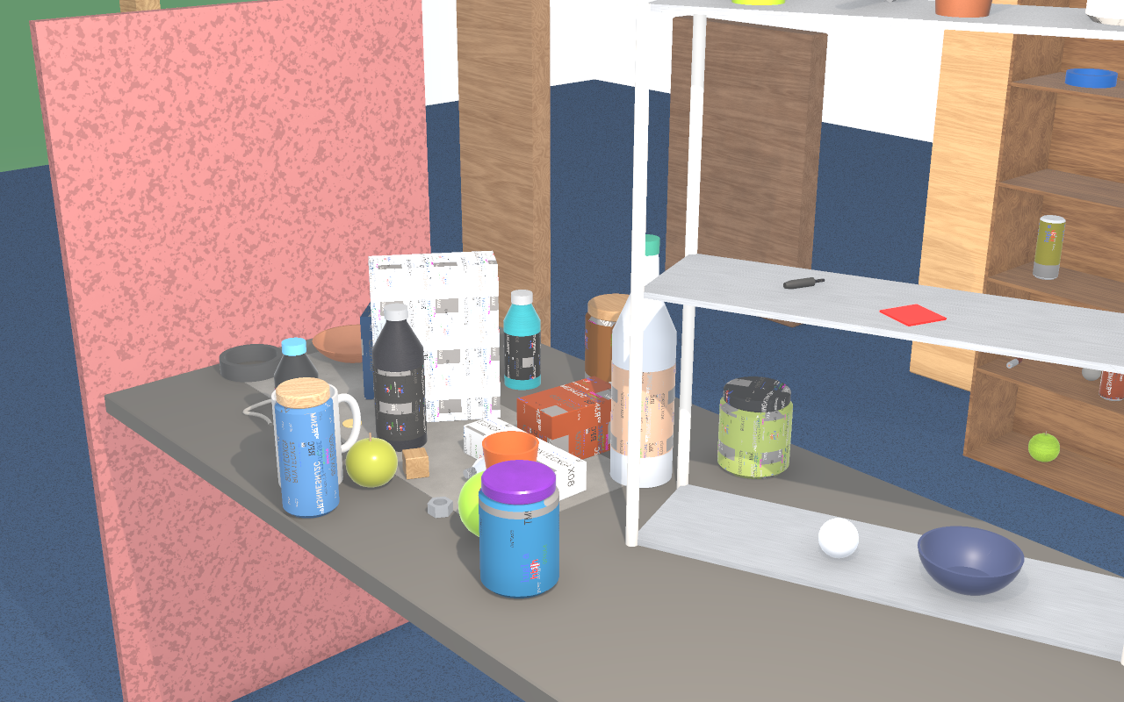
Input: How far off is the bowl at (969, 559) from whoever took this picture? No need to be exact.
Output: roughly 143 cm
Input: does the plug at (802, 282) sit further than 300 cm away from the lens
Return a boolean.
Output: false
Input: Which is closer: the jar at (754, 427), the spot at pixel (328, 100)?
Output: the jar at (754, 427)
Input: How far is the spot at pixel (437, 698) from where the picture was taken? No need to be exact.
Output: roughly 224 cm
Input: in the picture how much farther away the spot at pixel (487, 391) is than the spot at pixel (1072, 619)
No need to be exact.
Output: roughly 46 cm
